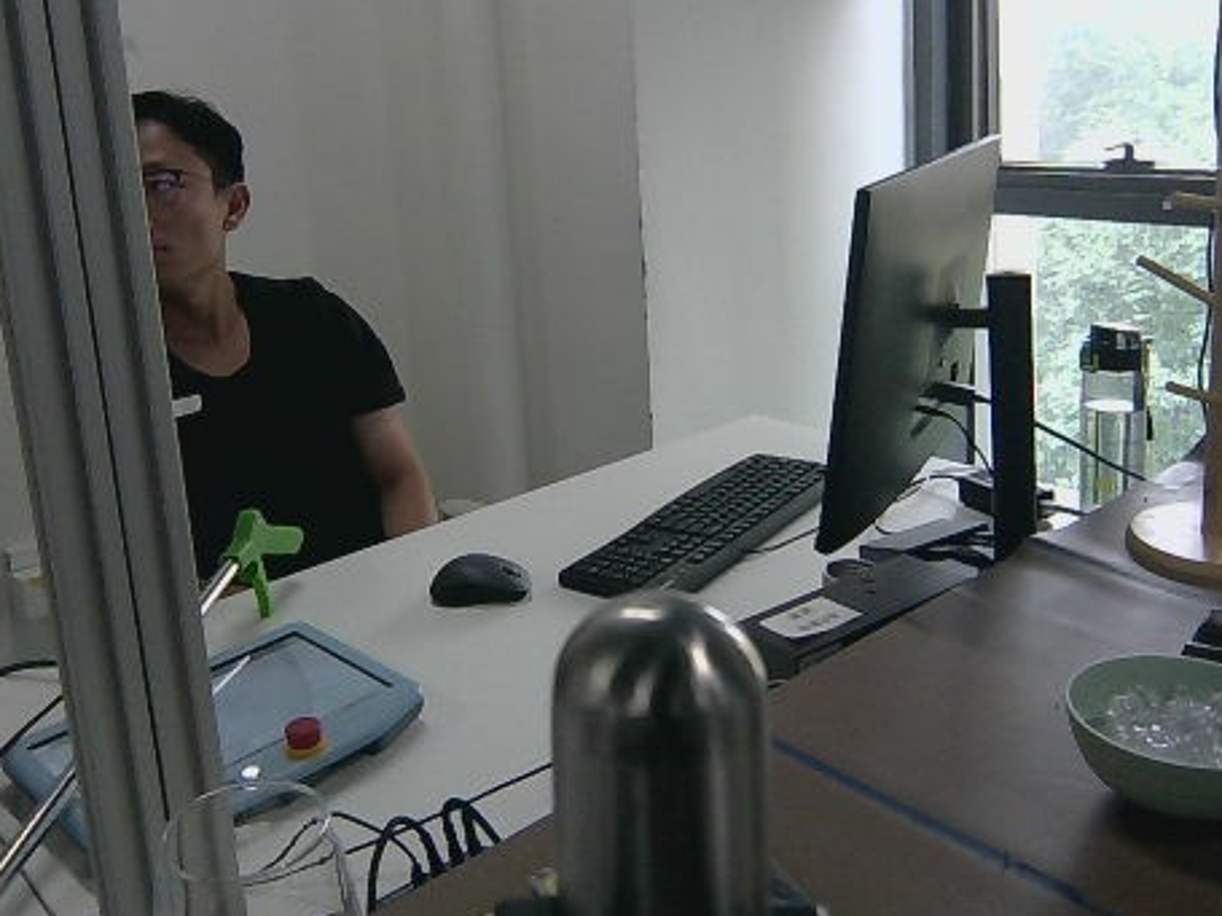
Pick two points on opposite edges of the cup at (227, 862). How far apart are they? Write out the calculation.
Real size ≈ 6.6 cm
Opposite edges: (159, 862), (345, 862)
Apparent size = 345 − 159 = 186 px
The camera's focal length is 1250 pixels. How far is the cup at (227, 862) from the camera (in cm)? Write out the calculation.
Depth = focal length × real size / apparent size = 1250 × 6.6 / 186 = 44.4 cm
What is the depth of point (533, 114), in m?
2.603
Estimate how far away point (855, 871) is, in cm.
71.4
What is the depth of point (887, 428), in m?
1.128
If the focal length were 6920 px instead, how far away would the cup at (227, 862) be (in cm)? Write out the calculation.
Depth = focal length × real size / apparent size = 6920 × 6.6 / 186 = 245.5 cm
